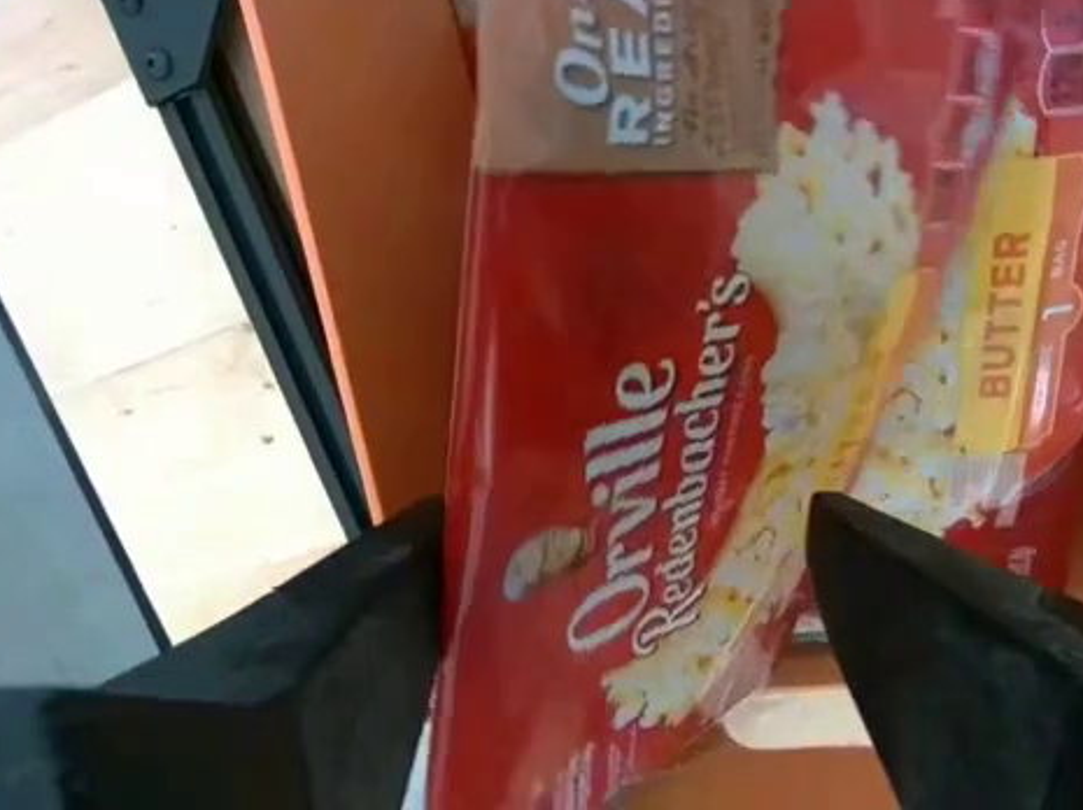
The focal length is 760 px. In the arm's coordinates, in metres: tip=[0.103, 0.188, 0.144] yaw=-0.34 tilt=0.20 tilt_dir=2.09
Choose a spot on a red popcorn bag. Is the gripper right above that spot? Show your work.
Red popcorn bag: pixel (758, 415)
Spot straight below the gripper: (644, 529)
Gap right in the image ~ 0.017 m
Gap up in the image ~ 0.012 m
Image right, in the arm's axes = (cos(yaw), sin(yaw)) = (cos(-0.34), sin(-0.34)) = (0.943, -0.333)
Image up, in the arm's axes = (-sin(yaw), cos(yaw)) = (0.333, 0.943)
Move = gap right * image right + gap up * image up = 0.017 * (0.943, -0.333) + 0.012 * (0.333, 0.943) = (0.020, 0.006) m
Target = tip + move = (0.103, 0.188) + (0.020, 0.006) = (0.123, 0.194) m
Distance to move = sqrt(0.020**2 + 0.006**2) = 0.021 m
Lined up (within 0.02 m)? 0.021 >= 0.02, so no
